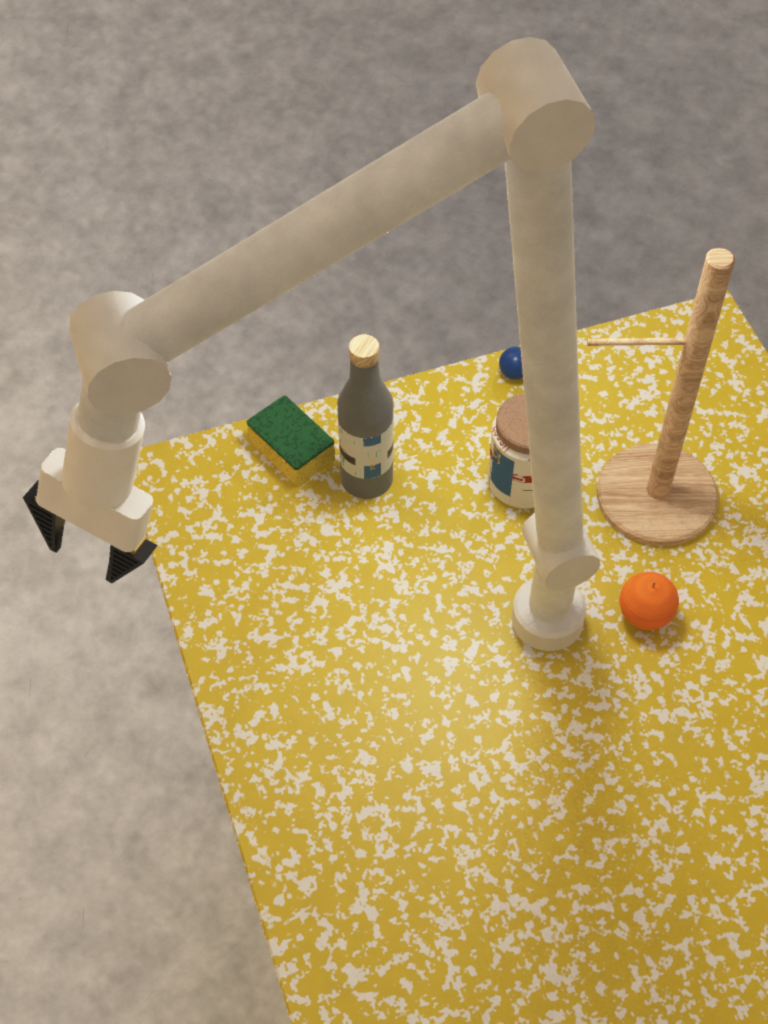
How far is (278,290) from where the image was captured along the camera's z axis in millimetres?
983

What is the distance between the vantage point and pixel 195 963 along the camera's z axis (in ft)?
6.755

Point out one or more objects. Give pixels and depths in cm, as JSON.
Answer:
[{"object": "sponge", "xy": [291, 440], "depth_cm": 165.2}]

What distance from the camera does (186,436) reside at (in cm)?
170.2

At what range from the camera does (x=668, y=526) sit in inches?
63.55

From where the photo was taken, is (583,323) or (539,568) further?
(583,323)

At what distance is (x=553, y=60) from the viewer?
93.7 cm

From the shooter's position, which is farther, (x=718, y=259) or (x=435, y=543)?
(x=435, y=543)

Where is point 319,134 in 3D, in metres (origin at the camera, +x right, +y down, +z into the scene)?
(-0.133, -0.776, 3.003)

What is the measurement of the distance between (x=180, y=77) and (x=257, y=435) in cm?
168.7

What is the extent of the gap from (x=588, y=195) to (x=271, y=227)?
2.035 metres

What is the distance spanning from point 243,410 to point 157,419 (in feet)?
0.502

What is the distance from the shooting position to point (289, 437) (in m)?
1.654

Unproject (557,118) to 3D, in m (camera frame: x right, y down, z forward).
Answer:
(0.109, -0.248, 0.921)

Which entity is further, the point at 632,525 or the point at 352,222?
the point at 632,525

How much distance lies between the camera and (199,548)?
161.7cm

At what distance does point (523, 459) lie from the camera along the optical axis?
1563 millimetres

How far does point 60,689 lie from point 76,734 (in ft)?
0.278
